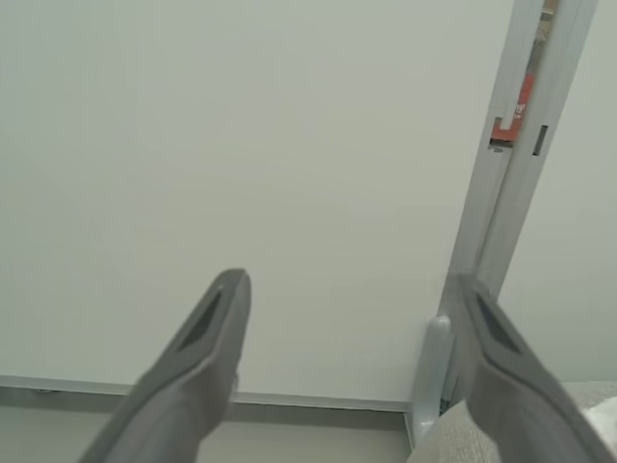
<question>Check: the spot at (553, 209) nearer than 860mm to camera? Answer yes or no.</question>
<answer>Yes</answer>
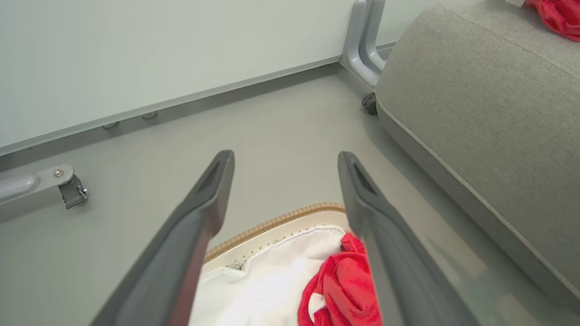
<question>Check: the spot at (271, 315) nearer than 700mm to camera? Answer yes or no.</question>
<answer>Yes</answer>
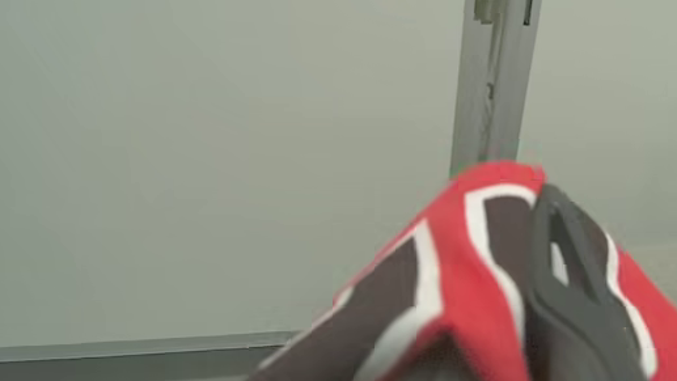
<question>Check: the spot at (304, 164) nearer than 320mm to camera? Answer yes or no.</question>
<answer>No</answer>
